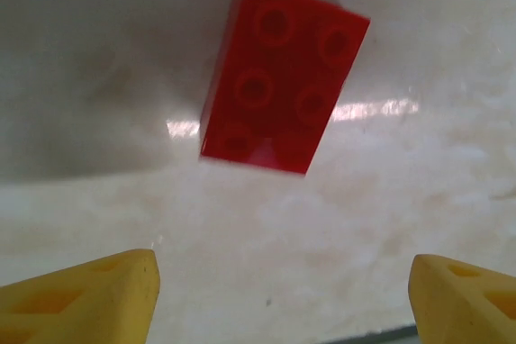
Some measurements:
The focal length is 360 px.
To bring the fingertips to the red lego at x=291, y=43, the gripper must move 0.1 centimeters right, 5.6 centimeters up and 1.6 centimeters forward.
